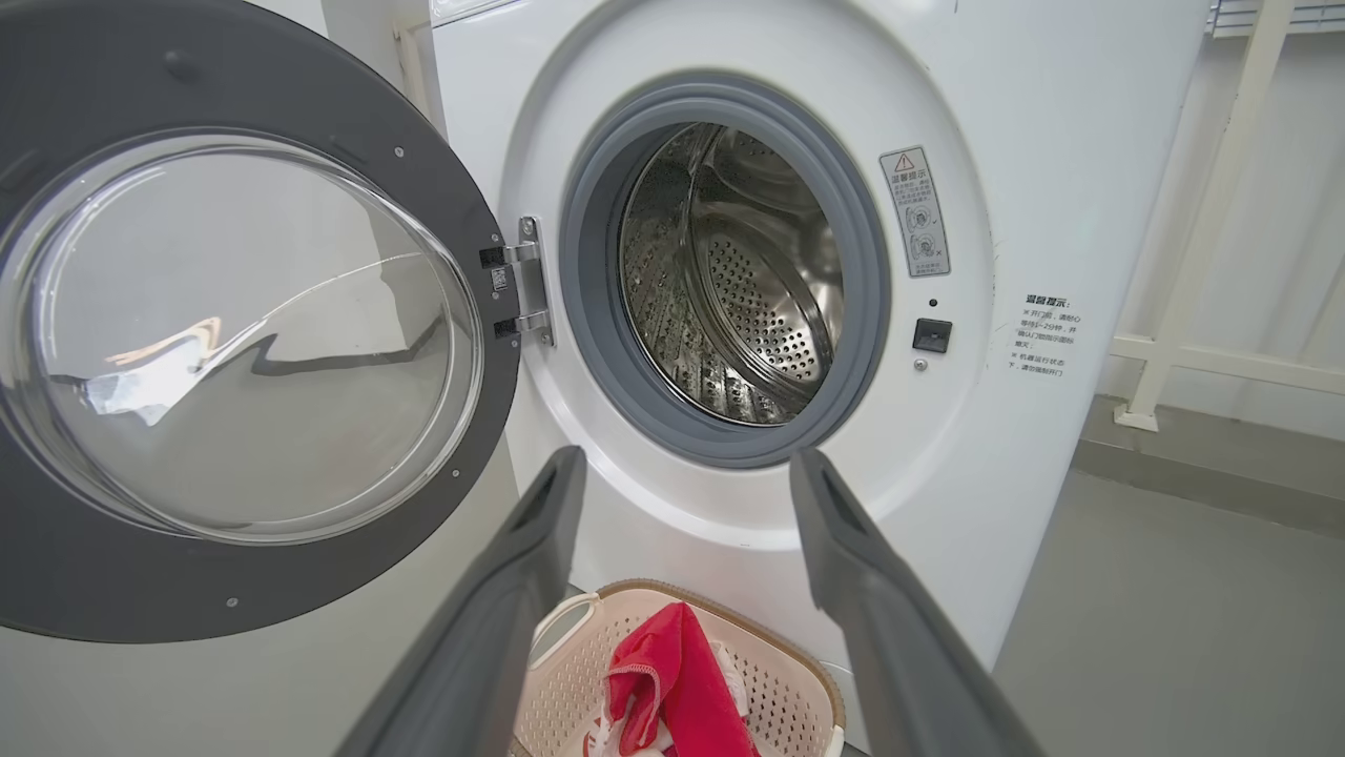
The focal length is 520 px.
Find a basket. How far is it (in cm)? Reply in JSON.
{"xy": [795, 711], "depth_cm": 52.2}
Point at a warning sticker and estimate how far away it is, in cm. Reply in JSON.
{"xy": [904, 164], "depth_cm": 32.2}
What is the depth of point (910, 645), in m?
0.066
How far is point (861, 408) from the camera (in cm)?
40.5
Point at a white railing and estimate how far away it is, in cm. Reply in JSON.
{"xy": [1164, 350], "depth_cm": 95.1}
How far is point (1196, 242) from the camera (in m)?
0.857
